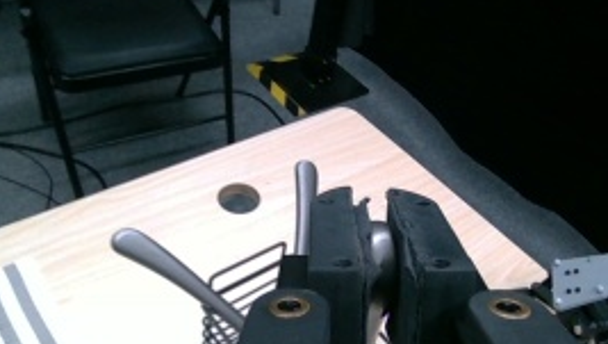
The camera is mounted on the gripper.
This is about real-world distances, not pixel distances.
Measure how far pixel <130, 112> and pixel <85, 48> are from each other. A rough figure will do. approximately 521 millimeters
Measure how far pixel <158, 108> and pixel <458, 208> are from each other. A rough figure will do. approximately 1289 millimeters
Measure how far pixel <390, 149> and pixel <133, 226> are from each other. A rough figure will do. approximately 353 millimeters
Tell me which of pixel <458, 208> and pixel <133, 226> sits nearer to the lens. pixel <133, 226>
